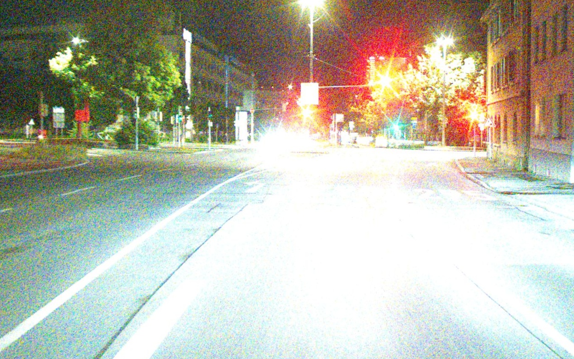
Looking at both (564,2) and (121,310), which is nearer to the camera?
(121,310)

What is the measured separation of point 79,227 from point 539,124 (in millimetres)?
26000

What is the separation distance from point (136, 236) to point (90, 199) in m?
6.32

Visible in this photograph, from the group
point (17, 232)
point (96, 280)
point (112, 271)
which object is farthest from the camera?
point (17, 232)

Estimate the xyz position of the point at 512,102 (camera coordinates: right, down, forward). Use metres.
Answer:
(12.73, -4.11, 41.03)

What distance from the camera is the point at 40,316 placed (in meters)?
6.24

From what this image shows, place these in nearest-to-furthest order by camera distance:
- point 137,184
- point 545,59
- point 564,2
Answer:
1. point 137,184
2. point 564,2
3. point 545,59

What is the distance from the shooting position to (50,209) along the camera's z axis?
14548 mm

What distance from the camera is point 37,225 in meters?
12.2

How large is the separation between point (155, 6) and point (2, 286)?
61.8m

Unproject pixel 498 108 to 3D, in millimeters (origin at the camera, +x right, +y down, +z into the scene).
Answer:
(13842, -4416, 47508)

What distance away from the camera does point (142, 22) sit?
64274 millimetres

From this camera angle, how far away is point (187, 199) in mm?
17656

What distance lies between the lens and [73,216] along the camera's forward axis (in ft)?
44.3

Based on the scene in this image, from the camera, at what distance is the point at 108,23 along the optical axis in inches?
2477

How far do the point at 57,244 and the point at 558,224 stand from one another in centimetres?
911

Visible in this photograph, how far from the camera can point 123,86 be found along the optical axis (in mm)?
65480

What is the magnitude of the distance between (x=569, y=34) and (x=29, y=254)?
2299cm

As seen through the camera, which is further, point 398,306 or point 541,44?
point 541,44

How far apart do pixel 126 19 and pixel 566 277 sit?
58427mm

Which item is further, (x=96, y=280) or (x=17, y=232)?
(x=17, y=232)

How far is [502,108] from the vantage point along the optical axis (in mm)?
45264

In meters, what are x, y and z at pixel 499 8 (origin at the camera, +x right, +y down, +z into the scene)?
(13.75, -10.53, 46.82)
